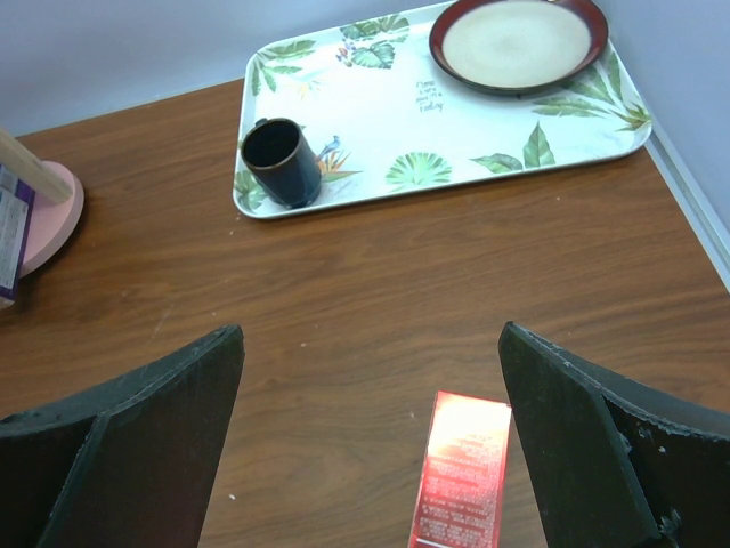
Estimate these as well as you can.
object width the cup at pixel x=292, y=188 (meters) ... 0.059
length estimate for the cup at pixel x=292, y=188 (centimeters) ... 9.6
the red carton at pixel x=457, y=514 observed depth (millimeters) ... 299
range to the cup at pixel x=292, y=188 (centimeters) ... 45.5
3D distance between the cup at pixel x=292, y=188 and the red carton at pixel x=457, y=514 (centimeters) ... 32.5
